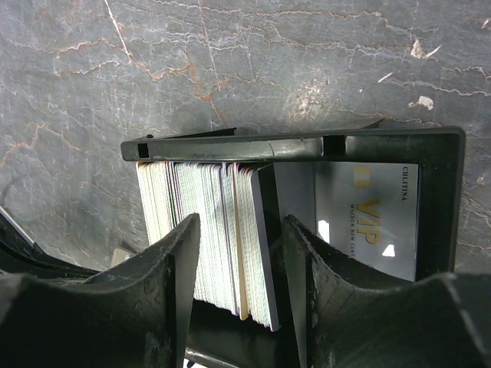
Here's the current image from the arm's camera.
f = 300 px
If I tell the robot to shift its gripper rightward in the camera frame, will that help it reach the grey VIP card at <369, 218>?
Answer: Yes.
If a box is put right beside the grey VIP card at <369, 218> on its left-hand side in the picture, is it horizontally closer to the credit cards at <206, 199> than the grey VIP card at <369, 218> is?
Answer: Yes.
